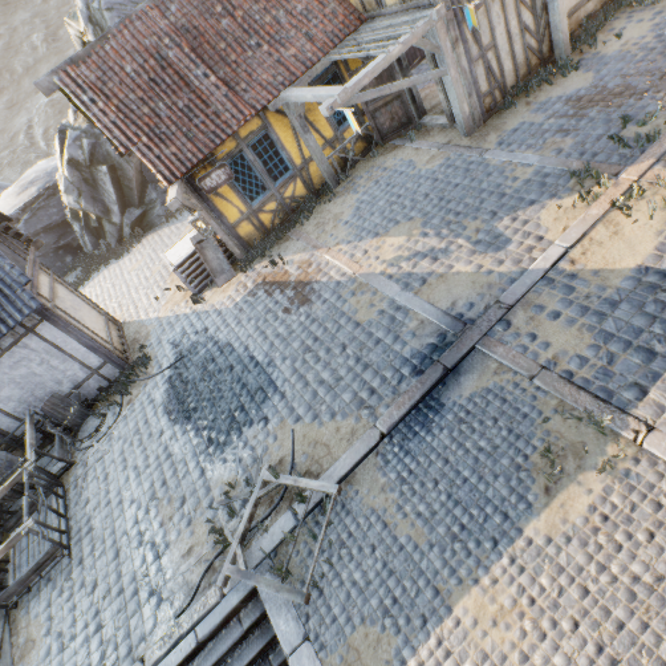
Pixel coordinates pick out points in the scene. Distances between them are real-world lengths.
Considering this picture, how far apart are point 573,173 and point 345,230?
16.7ft

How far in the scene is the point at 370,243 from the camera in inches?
384

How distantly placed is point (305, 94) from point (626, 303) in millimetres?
7544

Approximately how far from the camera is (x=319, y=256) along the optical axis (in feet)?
34.4

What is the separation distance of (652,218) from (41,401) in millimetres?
13426

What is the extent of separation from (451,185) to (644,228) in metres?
4.18

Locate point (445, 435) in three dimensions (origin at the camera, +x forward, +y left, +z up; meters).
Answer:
(6.07, -1.60, -1.46)

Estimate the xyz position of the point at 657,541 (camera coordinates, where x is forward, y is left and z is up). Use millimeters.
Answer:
(4278, -3267, -2098)

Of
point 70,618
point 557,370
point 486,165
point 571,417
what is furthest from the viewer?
point 486,165

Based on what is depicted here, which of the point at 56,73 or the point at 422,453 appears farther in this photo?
the point at 56,73

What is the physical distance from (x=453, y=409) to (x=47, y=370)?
31.9 feet

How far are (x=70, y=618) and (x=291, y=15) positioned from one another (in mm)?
13705

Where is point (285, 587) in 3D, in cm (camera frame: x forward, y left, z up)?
(567, 61, -332)

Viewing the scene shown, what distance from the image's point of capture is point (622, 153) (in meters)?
7.62

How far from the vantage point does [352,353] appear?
7.91 meters

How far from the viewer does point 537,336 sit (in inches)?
246

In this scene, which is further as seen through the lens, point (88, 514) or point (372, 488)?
point (88, 514)

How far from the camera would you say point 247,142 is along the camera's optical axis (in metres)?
10.8

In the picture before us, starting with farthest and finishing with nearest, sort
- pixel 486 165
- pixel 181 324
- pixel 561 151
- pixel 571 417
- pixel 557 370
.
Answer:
pixel 181 324
pixel 486 165
pixel 561 151
pixel 557 370
pixel 571 417

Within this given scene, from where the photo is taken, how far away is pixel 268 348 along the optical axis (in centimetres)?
923

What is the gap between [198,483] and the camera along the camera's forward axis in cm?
783

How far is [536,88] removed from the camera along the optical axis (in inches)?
407

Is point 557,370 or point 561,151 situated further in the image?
point 561,151
